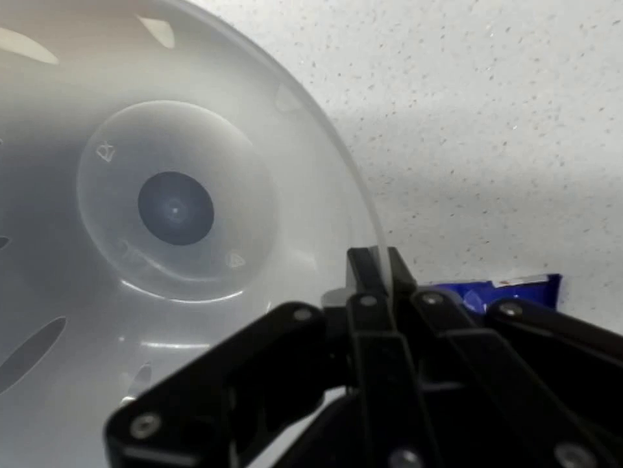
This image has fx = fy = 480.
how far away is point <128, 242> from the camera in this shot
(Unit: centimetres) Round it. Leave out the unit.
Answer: 24
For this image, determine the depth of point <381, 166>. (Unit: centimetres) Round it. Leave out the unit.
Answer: 36
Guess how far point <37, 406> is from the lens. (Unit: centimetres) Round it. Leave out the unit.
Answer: 20
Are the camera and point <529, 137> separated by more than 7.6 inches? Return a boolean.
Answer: true
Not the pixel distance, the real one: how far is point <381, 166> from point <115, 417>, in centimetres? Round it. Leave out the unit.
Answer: 30
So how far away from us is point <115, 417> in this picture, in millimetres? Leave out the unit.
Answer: 87
